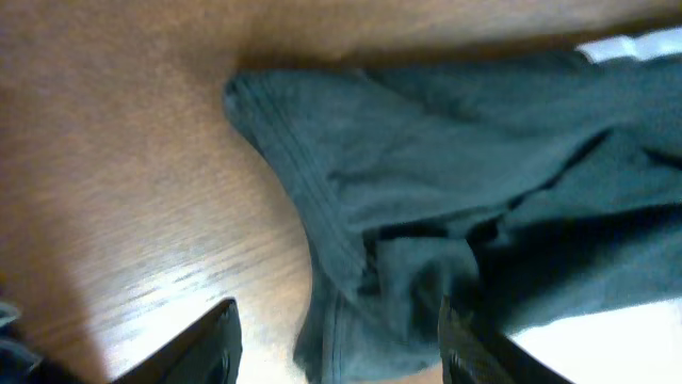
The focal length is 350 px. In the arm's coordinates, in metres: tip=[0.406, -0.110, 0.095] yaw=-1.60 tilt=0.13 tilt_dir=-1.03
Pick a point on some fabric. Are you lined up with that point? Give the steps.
Fabric: pixel (480, 175)
Where the gripper would land: (322, 189)
Offset right in the picture ≈ 0.089 m
Offset up in the picture ≈ 0.004 m
Picture right, in the arm's axes = (cos(yaw), sin(yaw)) = (cos(-1.60), sin(-1.60)) = (-0.029, -1.000)
Picture up, in the arm's axes = (-sin(yaw), cos(yaw)) = (1.000, -0.029)
Move = offset right · picture right + offset up · picture up = 0.089 · (-0.029, -1.000) + 0.004 · (1.000, -0.029) = (0.001, -0.089) m
Goal = tip + move = (0.406, -0.110) + (0.001, -0.089) = (0.407, -0.199) m
Length of the move = √(0.001² + (-0.089)²) = 0.089 m
Lined up (within 0.02 m)? 0.089 ≥ 0.02, so no
